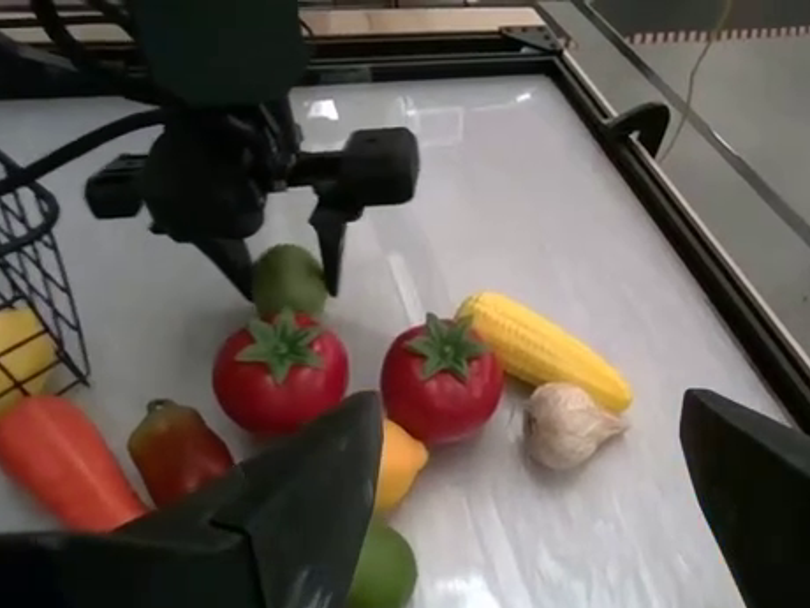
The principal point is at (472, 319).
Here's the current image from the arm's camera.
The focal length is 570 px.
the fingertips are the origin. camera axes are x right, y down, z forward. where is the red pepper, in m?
(-0.165, 0.046, 0.179)
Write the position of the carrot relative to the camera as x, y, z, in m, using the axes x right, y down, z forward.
(-0.204, 0.069, 0.276)
